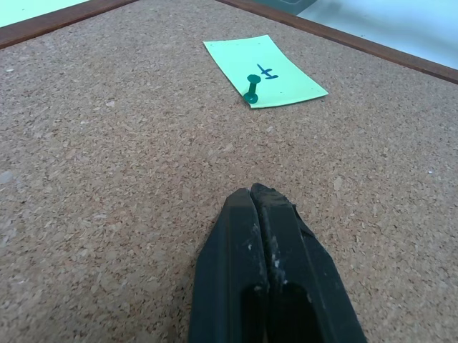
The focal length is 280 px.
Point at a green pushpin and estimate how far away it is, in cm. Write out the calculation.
Position in the image: (250, 92)
Opposite edges: (250, 104), (253, 74)
Span in the image = √((253 - 250)² + (104 - 74)²) = 30 px
True span ≈ 1.5 cm
Distance = focal length · true span / span in the image = 280 · 1.5 / 30 = 14.0 cm
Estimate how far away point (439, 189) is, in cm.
12.6
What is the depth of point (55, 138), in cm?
11.6
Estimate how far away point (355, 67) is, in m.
0.192
